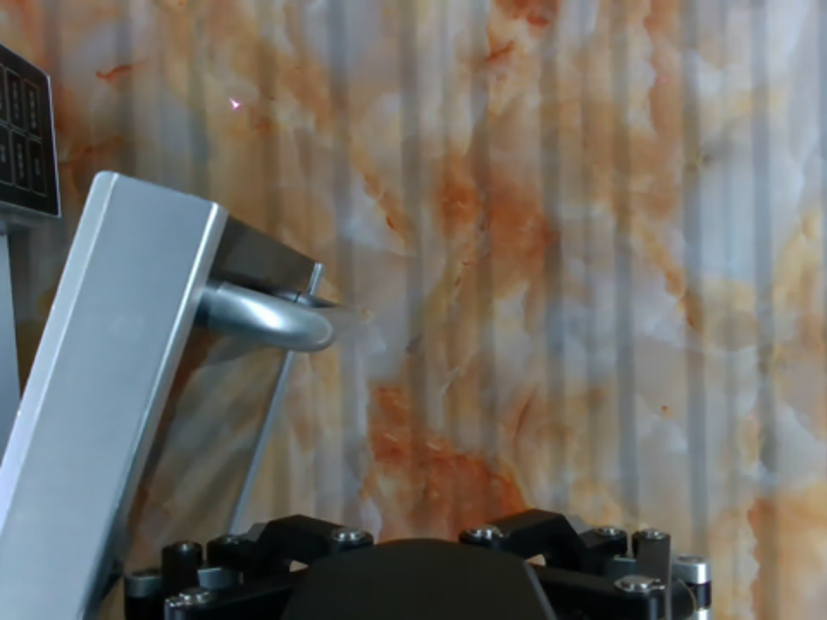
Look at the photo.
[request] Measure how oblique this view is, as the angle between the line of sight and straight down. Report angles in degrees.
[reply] 1°.
